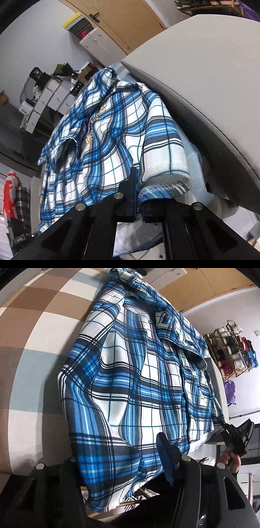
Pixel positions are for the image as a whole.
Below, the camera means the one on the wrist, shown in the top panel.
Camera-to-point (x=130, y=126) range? Point (x=130, y=126) is at a depth of 20.7 centimeters.
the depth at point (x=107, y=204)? Point (x=107, y=204) sits 7.0 centimeters from the camera.
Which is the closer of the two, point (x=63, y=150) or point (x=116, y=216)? Of point (x=63, y=150) and point (x=116, y=216), the camera is closer to point (x=116, y=216).
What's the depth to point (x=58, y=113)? From where the picture was taken, point (x=58, y=113) is about 173.4 centimeters away.
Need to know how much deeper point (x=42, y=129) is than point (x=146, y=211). With point (x=146, y=211) set to zero depth, point (x=42, y=129) sits at 166.6 centimeters.
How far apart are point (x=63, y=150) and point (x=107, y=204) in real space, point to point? Straight-line distance, point (x=63, y=150) to point (x=107, y=204): 31.8 centimeters.
